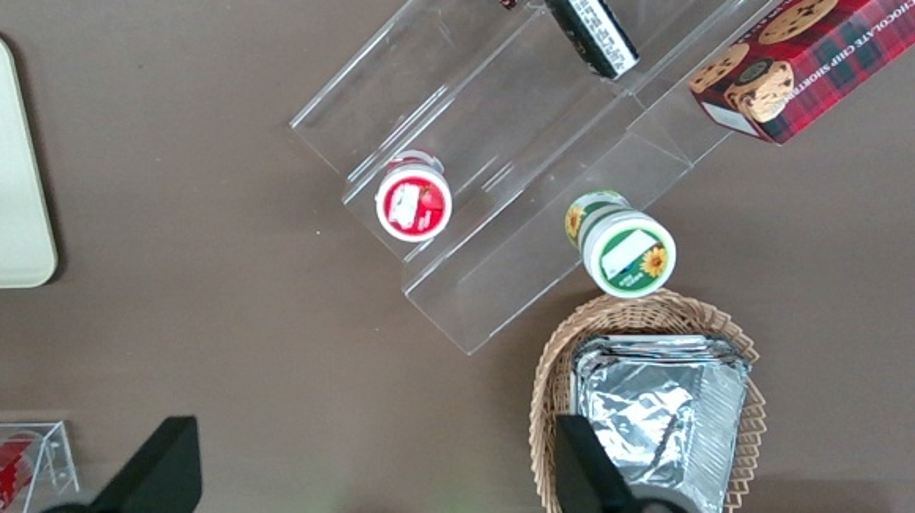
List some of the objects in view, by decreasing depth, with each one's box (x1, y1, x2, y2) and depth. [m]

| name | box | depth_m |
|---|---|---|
| white round container | [375, 149, 452, 242] | 0.418 |
| white round container | [565, 190, 676, 297] | 0.383 |

